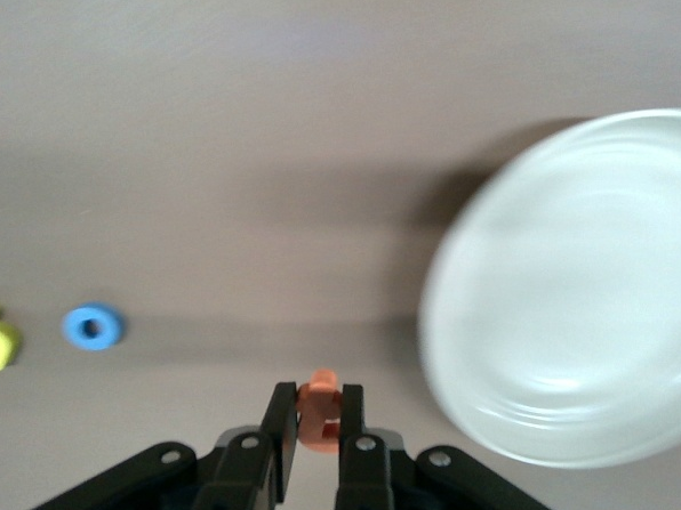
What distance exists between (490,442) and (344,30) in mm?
227

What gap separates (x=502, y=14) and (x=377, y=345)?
0.173 meters

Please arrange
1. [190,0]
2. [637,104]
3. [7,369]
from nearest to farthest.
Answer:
[190,0] → [637,104] → [7,369]

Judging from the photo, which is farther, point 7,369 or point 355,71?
point 7,369

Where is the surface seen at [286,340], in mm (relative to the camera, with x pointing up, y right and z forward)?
(-46, -29, 241)

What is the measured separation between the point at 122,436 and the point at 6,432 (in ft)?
0.206

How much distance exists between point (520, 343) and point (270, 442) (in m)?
0.174

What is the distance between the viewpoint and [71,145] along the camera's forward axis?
0.663 ft

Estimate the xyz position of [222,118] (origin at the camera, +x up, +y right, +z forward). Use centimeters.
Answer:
(6.3, -5.4, 20.2)

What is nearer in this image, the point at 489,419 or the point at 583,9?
the point at 583,9

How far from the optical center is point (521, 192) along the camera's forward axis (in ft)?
0.701

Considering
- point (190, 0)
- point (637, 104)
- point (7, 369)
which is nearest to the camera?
point (190, 0)

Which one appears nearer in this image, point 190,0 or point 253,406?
point 190,0

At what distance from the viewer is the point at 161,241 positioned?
0.220m

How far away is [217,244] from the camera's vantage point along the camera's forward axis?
221 millimetres

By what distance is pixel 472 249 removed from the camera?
221mm

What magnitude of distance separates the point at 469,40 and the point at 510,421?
20.7 centimetres

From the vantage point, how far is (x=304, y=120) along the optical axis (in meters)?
0.204

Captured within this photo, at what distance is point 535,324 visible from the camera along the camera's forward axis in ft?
0.795

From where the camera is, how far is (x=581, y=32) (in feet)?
0.643

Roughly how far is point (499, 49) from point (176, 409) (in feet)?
0.825

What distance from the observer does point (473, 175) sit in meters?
0.215

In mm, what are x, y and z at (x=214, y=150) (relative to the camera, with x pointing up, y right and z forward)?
(49, -59, 206)
